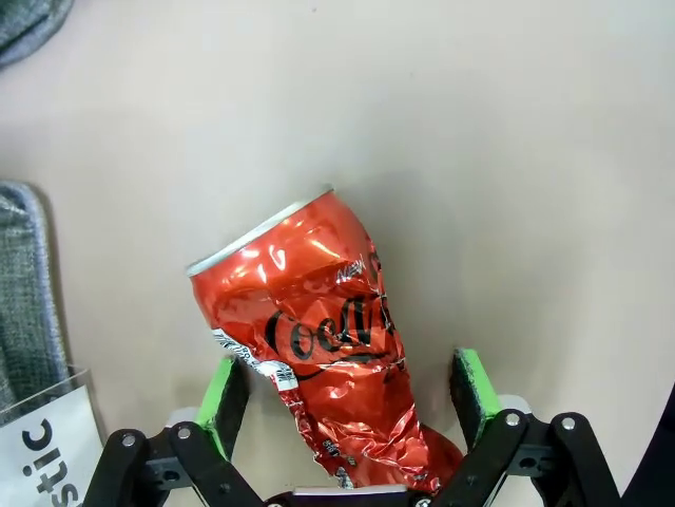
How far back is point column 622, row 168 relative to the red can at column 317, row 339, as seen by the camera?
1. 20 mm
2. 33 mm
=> 2
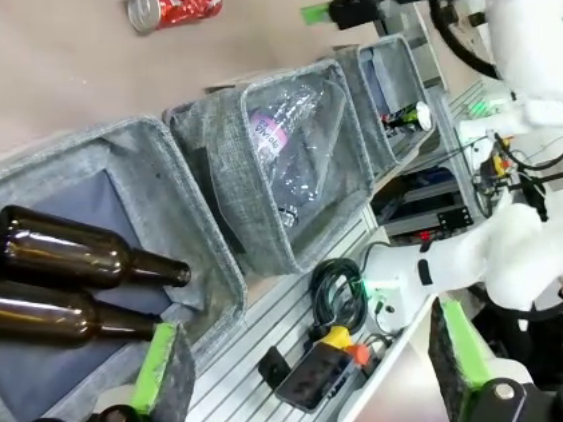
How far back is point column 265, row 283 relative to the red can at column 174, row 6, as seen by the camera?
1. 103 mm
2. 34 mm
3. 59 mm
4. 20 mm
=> 1
